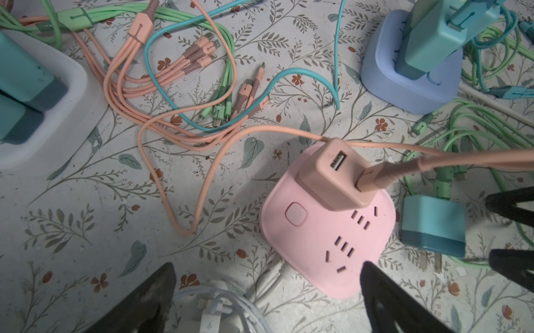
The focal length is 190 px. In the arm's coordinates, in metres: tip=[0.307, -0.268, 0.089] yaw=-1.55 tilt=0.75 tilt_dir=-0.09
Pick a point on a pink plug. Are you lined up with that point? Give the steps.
Pink plug: pixel (341, 179)
Going straight down, the gripper lands at: (256, 252)
Gap right in the image ≈ 0.044 m
Gap up in the image ≈ 0.046 m
Image right, in the arm's axes = (cos(yaw), sin(yaw)) = (cos(-1.55), sin(-1.55)) = (0.021, -1.000)
Image up, in the arm's axes = (-sin(yaw), cos(yaw)) = (1.000, 0.021)
Move = gap right × image right + gap up × image up = 0.044 × (0.021, -1.000) + 0.046 × (1.000, 0.021) = (0.047, -0.043) m
New position = tip + move = (0.307, -0.268) + (0.047, -0.043) = (0.354, -0.311) m
Length of the move = √(0.047² + (-0.043)²) = 0.064 m
Lined up (within 0.02 m)? 0.064 ≥ 0.02, so no
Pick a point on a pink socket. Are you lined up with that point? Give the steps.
Pink socket: pixel (326, 245)
Going straight down, the gripper lands at: (256, 252)
Gap right in the image ≈ 0.053 m
Gap up in the image ≈ 0.008 m
Image right, in the arm's axes = (cos(yaw), sin(yaw)) = (cos(-1.55), sin(-1.55)) = (0.021, -1.000)
Image up, in the arm's axes = (-sin(yaw), cos(yaw)) = (1.000, 0.021)
Move = gap right × image right + gap up × image up = 0.053 × (0.021, -1.000) + 0.008 × (1.000, 0.021) = (0.009, -0.053) m
New position = tip + move = (0.307, -0.268) + (0.009, -0.053) = (0.316, -0.321) m
Length of the move = √(0.009² + (-0.053)²) = 0.054 m
Lined up (within 0.02 m)? 0.054 ≥ 0.02, so no
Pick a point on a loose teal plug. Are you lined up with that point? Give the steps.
Loose teal plug: pixel (434, 227)
Going straight down, the gripper lands at: (256, 252)
Gap right in the image ≈ 0.154 m
Gap up in the image ≈ 0.019 m
Image right, in the arm's axes = (cos(yaw), sin(yaw)) = (cos(-1.55), sin(-1.55)) = (0.021, -1.000)
Image up, in the arm's axes = (-sin(yaw), cos(yaw)) = (1.000, 0.021)
Move = gap right × image right + gap up × image up = 0.154 × (0.021, -1.000) + 0.019 × (1.000, 0.021) = (0.022, -0.154) m
New position = tip + move = (0.307, -0.268) + (0.022, -0.154) = (0.329, -0.422) m
Length of the move = √(0.022² + (-0.154)²) = 0.156 m
Lined up (within 0.02 m)? 0.156 ≥ 0.02, so no
